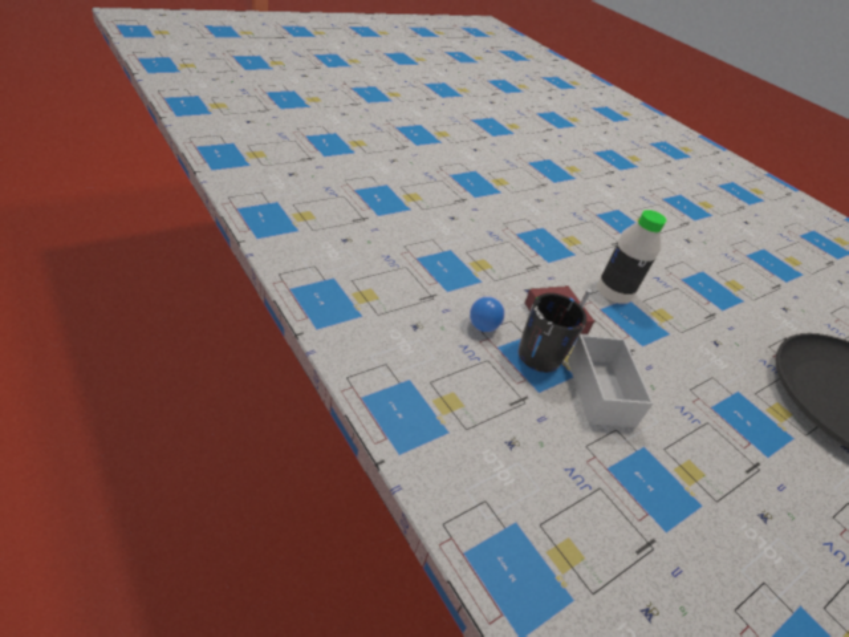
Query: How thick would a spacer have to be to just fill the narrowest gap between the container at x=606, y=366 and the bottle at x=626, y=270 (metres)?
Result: 0.12
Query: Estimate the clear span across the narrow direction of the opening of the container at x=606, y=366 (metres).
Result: 0.05
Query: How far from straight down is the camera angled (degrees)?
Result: 48
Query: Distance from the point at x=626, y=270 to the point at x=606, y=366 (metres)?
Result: 0.14
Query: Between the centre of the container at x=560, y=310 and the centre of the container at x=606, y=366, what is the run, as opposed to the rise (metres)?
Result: 0.07
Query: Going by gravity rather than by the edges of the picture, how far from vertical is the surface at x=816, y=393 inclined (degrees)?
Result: 90
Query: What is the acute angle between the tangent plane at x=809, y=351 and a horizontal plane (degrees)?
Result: 25
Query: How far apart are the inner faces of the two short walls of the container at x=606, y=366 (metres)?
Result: 0.09
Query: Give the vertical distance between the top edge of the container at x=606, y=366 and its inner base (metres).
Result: 0.04
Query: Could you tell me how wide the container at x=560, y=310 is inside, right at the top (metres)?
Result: 0.05
